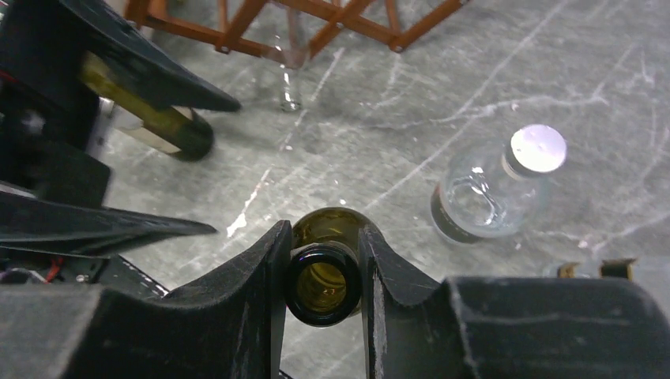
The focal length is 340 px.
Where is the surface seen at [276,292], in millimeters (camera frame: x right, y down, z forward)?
(-21, 35, 113)

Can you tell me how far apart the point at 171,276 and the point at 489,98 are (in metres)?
0.506

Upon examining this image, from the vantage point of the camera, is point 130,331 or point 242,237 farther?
point 242,237

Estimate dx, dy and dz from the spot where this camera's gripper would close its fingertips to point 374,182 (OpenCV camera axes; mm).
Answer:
(51, -26, 316)

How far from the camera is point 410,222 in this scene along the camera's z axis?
44.7 centimetres

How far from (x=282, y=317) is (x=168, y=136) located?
0.375 meters

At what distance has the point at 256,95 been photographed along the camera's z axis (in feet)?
1.712

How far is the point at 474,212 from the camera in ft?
1.009

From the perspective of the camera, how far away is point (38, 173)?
0.182 m

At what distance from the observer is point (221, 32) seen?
17.10 inches

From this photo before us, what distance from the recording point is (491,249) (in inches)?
16.75

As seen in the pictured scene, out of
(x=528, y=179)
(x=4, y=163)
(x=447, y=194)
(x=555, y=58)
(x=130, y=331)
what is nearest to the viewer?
(x=130, y=331)

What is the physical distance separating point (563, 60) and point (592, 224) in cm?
22.8

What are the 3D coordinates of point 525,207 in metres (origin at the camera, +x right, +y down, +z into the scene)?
(0.153, 0.016, 0.284)

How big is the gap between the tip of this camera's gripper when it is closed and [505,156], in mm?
152

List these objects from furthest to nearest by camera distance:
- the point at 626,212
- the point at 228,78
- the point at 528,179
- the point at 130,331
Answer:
1. the point at 228,78
2. the point at 626,212
3. the point at 528,179
4. the point at 130,331

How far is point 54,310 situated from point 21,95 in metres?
0.201

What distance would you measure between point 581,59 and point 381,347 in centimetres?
54.6

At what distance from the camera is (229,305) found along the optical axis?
0.068 meters

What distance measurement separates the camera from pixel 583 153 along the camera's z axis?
0.437 meters

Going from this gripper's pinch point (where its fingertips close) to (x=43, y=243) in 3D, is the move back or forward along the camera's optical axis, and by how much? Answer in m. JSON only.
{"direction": "forward", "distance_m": 0.023}

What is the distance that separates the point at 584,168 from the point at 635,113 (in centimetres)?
10.3

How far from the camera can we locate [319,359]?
0.423m

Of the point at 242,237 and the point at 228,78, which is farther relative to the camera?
the point at 228,78

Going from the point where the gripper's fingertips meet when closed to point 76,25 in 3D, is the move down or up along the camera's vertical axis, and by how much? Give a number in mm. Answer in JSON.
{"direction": "up", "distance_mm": 104}

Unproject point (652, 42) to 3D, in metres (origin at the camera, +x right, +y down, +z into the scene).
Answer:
(0.420, -0.197, 0.458)

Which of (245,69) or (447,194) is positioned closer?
(447,194)
